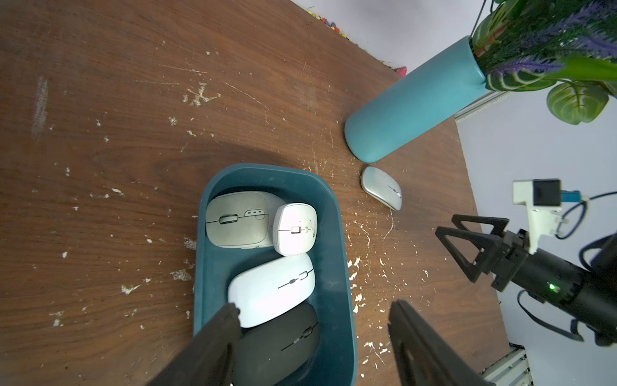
1. From the camera, how far is the grey mouse at (238, 219)?
A. 236mm
B. 443mm
A
2. The small white mouse at (296, 228) to the grey mouse at (238, 219), how far?
A. 24mm
B. 39mm
C. 14mm
D. 63mm
D
3. Which one is deeper in the image, the black mouse at (277, 341) or point (556, 171)?
A. the black mouse at (277, 341)
B. point (556, 171)
B
4. Estimate the distance that separates the black mouse at (277, 341) and the larger white mouse at (272, 289).
A. 87mm
B. 51mm
B
